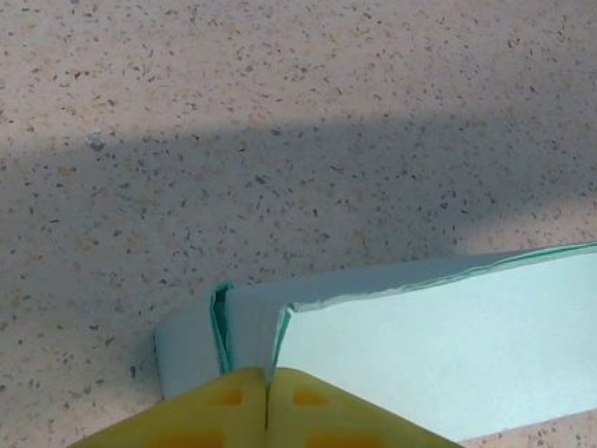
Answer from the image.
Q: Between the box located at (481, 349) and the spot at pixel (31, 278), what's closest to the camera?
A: box located at (481, 349)
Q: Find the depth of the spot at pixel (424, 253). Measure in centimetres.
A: 26.3
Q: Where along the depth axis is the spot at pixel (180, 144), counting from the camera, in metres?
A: 0.232
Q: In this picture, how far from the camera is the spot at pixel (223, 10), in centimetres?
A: 26.2
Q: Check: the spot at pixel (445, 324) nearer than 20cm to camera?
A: Yes.
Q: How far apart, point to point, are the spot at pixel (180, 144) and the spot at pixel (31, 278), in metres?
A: 0.082
